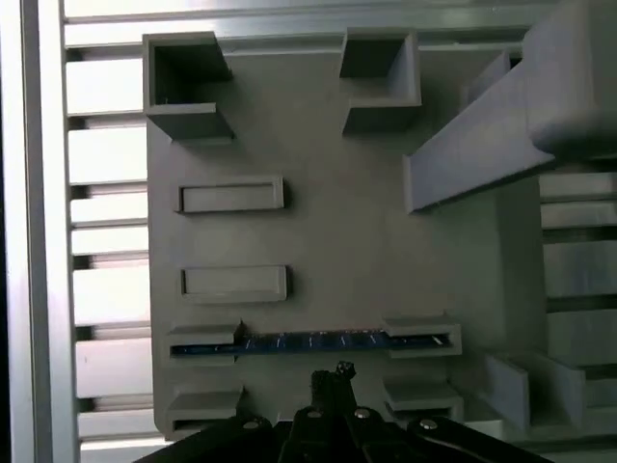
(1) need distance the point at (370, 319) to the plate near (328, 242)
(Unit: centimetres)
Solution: approx. 4.8cm
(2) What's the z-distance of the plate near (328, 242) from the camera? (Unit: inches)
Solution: approx. 8.2in
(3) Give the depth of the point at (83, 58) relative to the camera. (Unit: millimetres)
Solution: approx. 219mm
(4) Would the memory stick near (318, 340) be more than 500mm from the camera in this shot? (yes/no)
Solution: no
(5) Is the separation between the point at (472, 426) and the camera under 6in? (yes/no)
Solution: no
